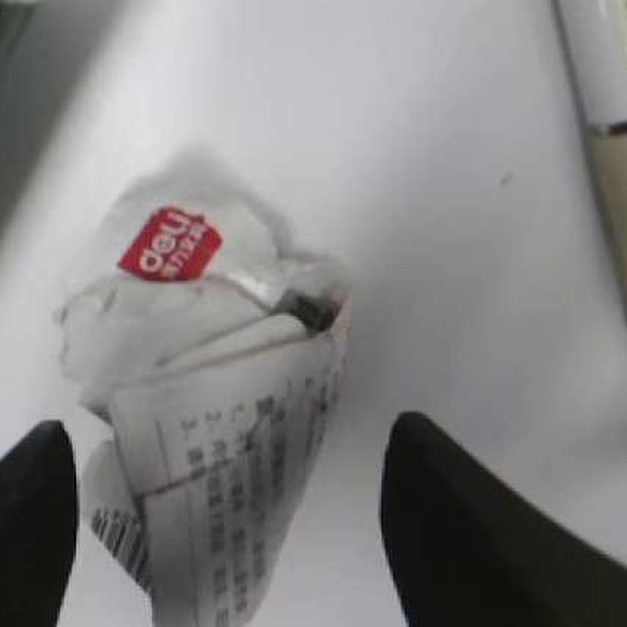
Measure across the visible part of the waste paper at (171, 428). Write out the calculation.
Real span ≈ 7.3 cm
Opposite edges: (122, 567), (254, 198)
Span in pixels = √((254 − 122)² + (567 − 198)²) = 392 px
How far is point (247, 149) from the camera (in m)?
0.122
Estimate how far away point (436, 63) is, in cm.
11.4
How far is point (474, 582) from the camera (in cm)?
8.3
